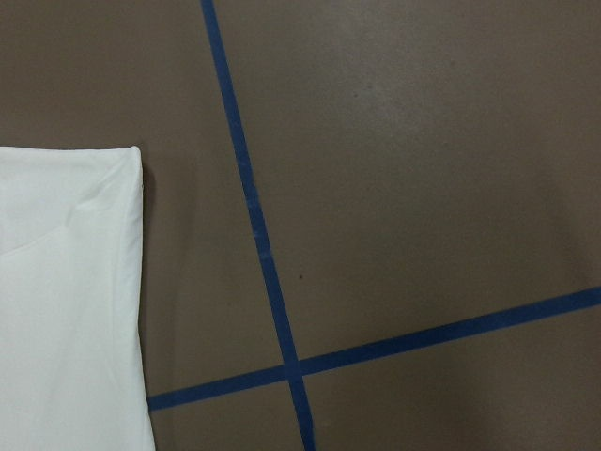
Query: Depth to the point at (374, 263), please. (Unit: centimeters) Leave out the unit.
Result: 28.3
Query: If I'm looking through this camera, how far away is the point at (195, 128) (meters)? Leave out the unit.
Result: 0.328
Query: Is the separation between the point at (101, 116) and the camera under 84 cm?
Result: Yes.
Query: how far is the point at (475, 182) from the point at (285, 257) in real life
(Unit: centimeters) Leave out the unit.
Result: 13.3
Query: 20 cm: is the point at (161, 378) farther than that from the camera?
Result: Yes.
